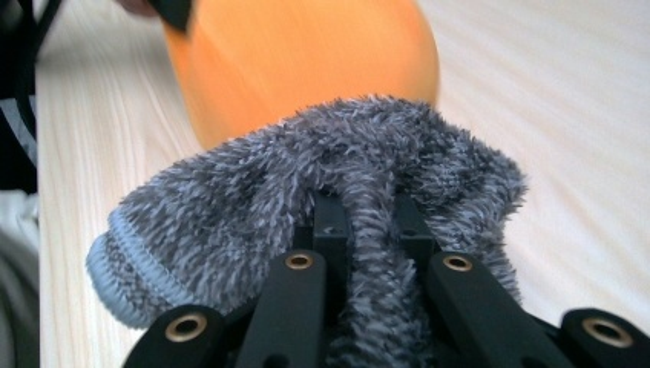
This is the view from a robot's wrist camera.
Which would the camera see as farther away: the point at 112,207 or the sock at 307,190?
point at 112,207
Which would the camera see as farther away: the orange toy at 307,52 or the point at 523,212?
point at 523,212
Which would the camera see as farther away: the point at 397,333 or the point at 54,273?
point at 54,273
